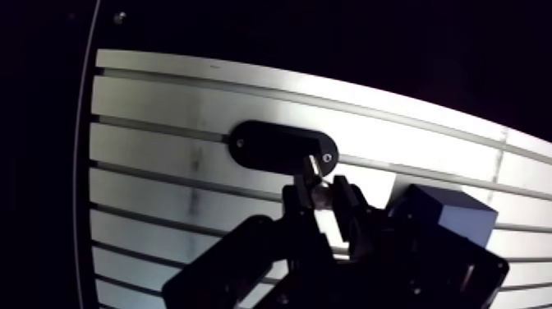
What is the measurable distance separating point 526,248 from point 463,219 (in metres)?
0.23

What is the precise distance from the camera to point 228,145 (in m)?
0.29

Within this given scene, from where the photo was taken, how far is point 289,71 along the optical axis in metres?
0.29

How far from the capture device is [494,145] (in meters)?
0.30

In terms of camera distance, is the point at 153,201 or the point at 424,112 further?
the point at 153,201

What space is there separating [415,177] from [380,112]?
0.08 m

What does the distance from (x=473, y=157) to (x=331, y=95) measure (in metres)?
0.18

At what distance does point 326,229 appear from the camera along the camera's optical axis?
320 millimetres

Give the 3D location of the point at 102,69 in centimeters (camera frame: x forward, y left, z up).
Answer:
(29.2, 17.1, 9.3)

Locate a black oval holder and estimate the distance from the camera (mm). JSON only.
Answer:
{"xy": [271, 146], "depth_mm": 289}

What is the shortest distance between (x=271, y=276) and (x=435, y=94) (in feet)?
0.87

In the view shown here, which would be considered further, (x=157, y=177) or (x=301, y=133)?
(x=157, y=177)

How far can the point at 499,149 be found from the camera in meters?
0.30

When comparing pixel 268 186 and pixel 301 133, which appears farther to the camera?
pixel 268 186

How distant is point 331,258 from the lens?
0.327ft

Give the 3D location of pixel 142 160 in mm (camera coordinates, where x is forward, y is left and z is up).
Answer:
(306, 124, -3)

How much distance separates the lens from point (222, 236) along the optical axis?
0.33 m

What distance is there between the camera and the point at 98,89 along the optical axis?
29.0cm
